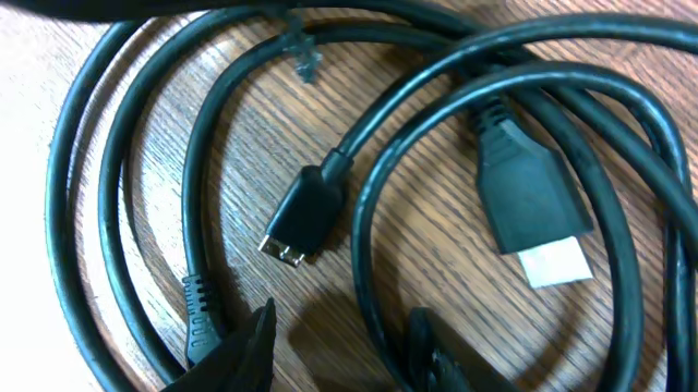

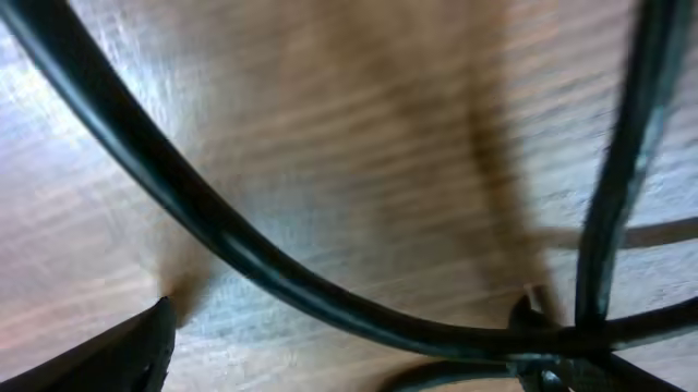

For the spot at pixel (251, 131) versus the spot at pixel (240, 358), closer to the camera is the spot at pixel (251, 131).
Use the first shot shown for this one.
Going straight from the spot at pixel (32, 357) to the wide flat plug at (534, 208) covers 16 cm.
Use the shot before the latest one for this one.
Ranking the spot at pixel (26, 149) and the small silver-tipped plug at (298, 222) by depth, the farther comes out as the spot at pixel (26, 149).
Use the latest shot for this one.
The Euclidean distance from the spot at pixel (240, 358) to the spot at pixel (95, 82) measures 8 cm.
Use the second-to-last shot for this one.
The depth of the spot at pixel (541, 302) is 9 cm.
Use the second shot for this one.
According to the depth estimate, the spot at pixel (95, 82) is 6 cm from the camera.
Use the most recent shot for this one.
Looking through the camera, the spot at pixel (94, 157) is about 7 cm away.
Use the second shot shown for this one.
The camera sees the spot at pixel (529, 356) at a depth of 8 cm.
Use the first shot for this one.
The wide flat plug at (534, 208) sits 8 cm from the camera.
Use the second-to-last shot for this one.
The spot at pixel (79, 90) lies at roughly 11 cm from the camera.
